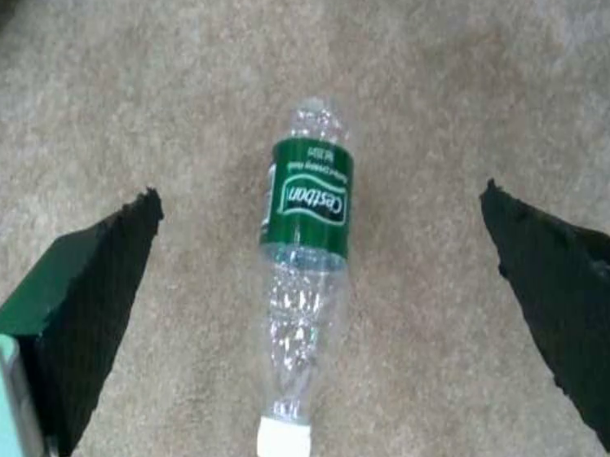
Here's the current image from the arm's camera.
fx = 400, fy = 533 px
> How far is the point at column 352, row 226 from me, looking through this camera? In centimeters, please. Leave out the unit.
31.5
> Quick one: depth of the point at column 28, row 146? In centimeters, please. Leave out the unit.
30.5
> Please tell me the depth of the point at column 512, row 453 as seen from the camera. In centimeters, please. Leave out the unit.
28.7
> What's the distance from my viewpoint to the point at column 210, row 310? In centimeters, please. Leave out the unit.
29.1
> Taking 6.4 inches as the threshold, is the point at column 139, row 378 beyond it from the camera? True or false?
true
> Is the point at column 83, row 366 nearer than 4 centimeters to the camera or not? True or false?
false
